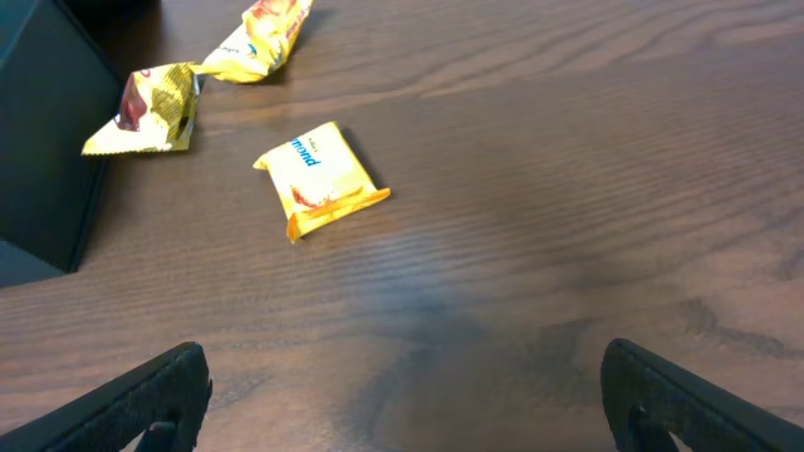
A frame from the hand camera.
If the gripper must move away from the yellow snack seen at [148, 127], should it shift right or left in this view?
Right.
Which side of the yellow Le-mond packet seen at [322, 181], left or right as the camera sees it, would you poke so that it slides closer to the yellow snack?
Right.
